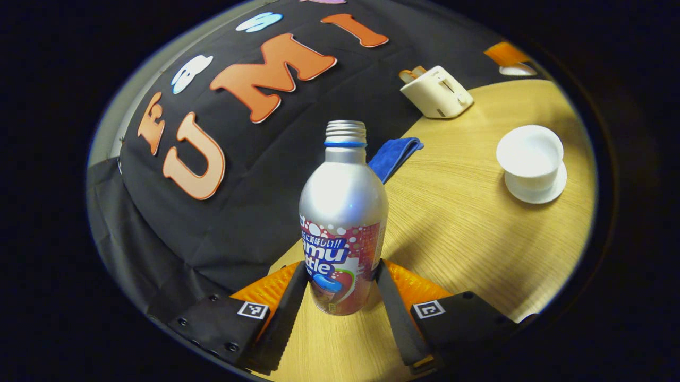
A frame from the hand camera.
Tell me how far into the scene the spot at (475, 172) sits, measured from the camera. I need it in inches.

About 7 in from the camera.

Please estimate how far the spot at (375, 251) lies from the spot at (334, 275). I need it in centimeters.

3 cm or so.

